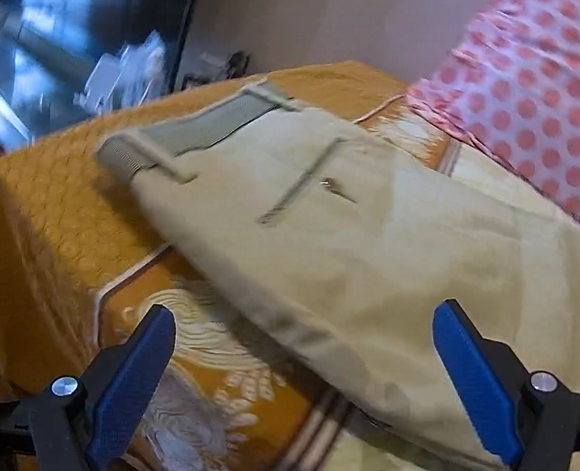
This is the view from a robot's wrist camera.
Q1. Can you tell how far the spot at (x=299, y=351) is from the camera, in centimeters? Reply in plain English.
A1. It's about 13.9 cm away.

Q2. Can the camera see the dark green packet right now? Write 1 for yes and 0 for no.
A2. 0

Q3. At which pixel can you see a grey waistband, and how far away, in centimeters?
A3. (x=185, y=133), 21.5 cm

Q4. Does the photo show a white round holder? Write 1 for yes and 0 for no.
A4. 0

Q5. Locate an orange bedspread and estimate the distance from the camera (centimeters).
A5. (x=63, y=200), 16.2 cm

